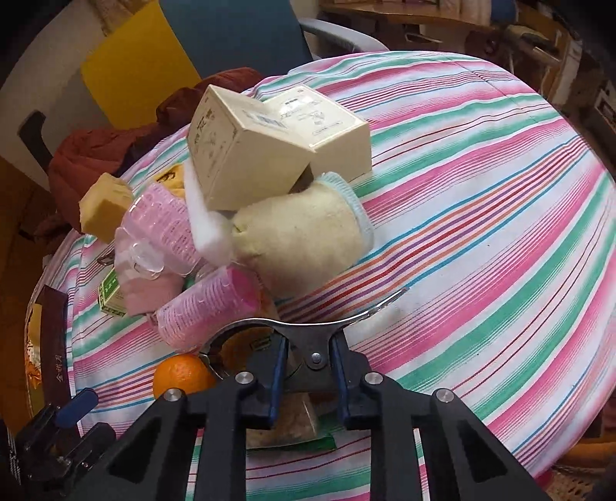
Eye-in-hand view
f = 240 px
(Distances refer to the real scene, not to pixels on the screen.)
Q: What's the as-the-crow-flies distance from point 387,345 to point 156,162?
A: About 36.5cm.
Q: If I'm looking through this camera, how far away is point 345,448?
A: Around 11.2cm.
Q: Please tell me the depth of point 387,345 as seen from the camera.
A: I'd say 13.0cm.
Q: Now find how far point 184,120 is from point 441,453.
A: approx 47.1cm
